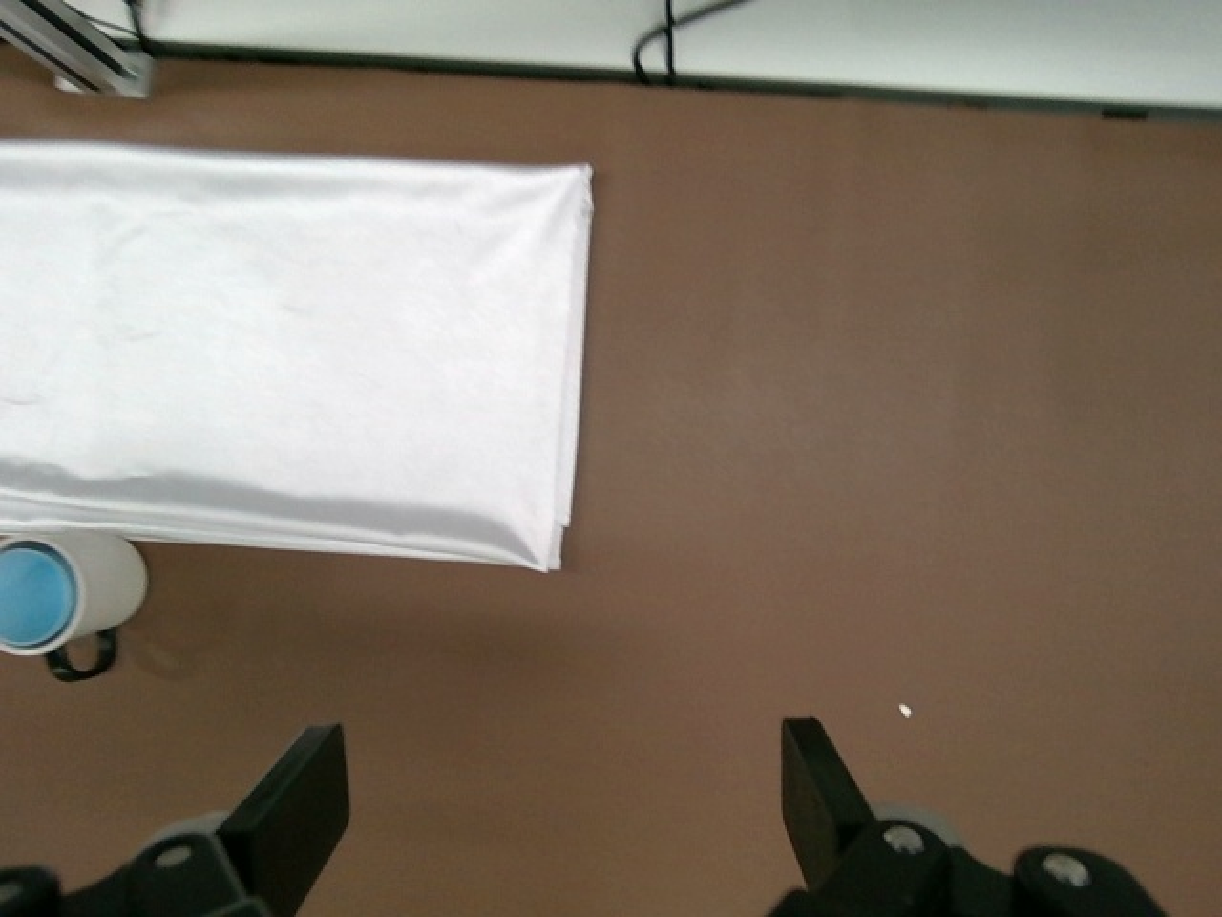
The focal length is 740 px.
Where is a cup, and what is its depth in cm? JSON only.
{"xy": [27, 595], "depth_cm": 59.0}
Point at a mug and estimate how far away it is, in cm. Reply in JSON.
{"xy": [113, 572], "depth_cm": 62.1}
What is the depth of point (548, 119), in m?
0.656
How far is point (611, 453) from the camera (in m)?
0.647
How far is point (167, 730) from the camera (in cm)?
65.9
